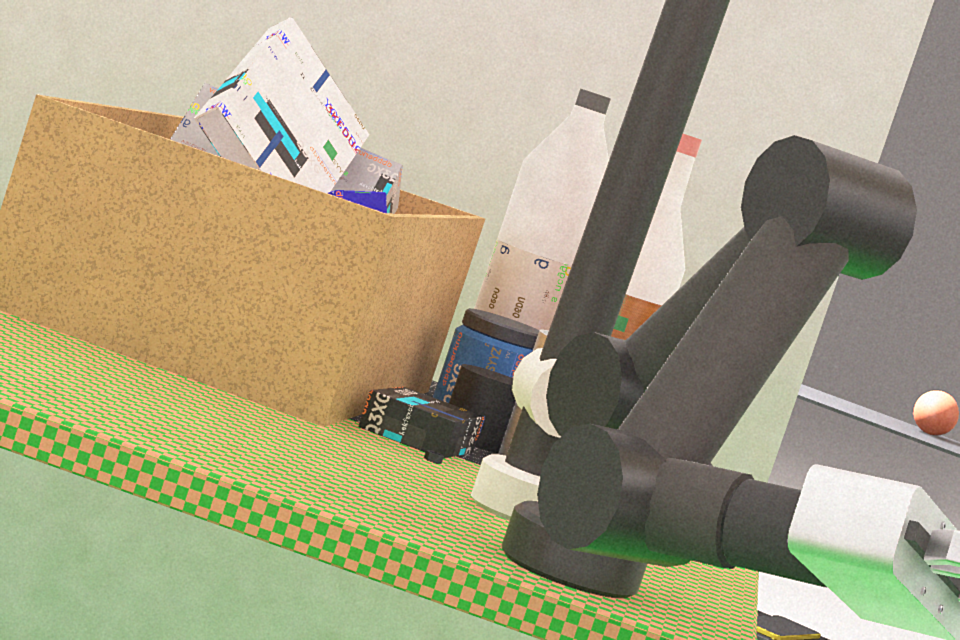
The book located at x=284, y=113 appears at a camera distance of 2.02 meters.
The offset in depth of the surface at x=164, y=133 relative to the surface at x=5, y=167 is -0.45 meters.
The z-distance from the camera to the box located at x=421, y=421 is 1.88 meters.
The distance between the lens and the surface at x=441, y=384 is 2.13 meters.
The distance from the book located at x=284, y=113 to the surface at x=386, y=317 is 0.21 meters.
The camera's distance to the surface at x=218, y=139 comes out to 1.95 meters.
